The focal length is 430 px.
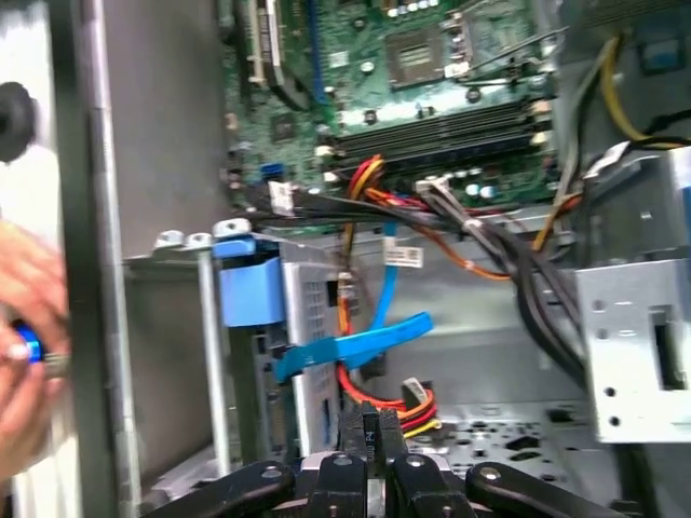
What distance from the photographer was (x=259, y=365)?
0.193 metres

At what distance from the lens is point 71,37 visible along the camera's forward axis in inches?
7.94

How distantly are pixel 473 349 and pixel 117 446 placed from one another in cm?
23.2

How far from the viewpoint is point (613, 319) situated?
0.147 m

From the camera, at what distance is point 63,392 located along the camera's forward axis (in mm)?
419

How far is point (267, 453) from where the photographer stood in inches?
7.48

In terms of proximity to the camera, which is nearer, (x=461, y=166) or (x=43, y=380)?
(x=461, y=166)

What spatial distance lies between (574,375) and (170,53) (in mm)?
311

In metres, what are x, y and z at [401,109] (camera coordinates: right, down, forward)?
(0.043, -0.114, 0.316)

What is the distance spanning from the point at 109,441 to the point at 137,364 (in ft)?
0.158

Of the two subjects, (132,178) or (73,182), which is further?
(132,178)

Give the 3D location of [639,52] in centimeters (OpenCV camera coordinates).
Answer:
(19.7, -14.0, 28.1)

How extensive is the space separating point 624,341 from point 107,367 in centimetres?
21.0

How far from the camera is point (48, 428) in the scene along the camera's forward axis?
422 mm

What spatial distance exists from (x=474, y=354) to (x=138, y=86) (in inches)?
11.26

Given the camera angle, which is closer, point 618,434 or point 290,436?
point 618,434

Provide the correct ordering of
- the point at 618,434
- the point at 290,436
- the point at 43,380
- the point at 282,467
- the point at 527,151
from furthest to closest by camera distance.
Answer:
the point at 43,380 → the point at 527,151 → the point at 290,436 → the point at 618,434 → the point at 282,467

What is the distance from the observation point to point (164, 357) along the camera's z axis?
9.93 inches

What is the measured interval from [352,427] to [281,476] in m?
0.039

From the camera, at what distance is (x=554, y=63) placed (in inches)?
11.44

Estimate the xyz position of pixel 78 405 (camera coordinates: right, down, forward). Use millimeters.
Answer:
(-121, 65, 194)

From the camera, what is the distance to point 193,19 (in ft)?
1.073

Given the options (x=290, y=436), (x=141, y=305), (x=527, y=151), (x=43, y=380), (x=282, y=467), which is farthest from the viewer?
(x=43, y=380)
